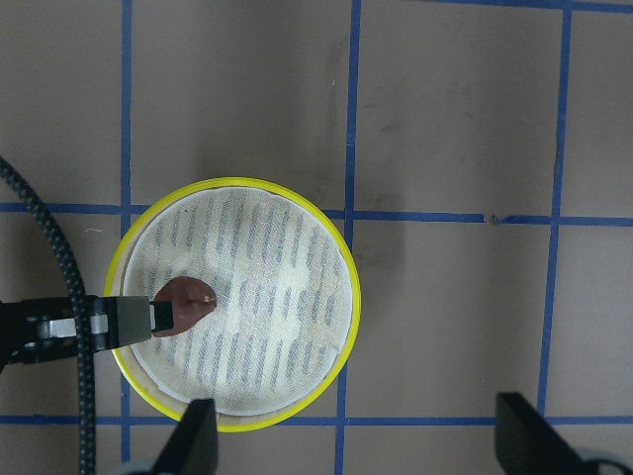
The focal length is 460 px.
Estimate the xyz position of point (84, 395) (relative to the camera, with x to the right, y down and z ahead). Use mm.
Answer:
(-132, 90, 254)

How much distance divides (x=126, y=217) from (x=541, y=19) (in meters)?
0.51

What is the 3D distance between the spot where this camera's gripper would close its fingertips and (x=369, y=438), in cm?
41.9

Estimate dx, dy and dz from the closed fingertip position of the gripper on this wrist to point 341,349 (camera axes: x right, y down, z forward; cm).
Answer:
(0.7, 4.4, 25.2)

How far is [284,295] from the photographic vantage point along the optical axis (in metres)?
0.43

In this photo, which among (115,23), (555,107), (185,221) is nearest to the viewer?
(185,221)

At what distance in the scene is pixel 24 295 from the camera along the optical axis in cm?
50.0

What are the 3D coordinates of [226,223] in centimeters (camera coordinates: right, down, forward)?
(-8.8, -1.0, 42.2)

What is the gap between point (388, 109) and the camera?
0.51m

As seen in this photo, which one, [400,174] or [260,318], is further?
[400,174]

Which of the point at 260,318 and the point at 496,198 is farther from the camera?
the point at 496,198

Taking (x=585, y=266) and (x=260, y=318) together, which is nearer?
(x=260, y=318)

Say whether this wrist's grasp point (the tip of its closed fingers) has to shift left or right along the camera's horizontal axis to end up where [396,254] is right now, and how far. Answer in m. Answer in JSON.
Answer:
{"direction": "right", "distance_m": 0.073}

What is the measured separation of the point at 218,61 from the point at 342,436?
1.462 feet

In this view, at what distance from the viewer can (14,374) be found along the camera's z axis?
50.6cm

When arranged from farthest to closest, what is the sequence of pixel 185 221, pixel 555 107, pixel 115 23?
pixel 555 107, pixel 115 23, pixel 185 221

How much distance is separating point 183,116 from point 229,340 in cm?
24.5

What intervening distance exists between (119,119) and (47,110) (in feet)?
0.25

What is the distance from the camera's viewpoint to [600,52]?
20.19 inches

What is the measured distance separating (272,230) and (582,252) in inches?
14.36

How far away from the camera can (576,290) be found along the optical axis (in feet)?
1.75

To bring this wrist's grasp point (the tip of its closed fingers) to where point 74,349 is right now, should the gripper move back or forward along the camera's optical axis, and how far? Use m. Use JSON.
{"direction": "forward", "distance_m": 0.095}

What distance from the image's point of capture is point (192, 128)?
0.49 meters

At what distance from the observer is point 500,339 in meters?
0.54

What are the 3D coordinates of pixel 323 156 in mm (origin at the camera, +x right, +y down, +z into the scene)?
(2, -86, 506)

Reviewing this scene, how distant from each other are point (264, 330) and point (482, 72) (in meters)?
0.36

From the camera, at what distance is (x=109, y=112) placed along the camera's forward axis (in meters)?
0.49
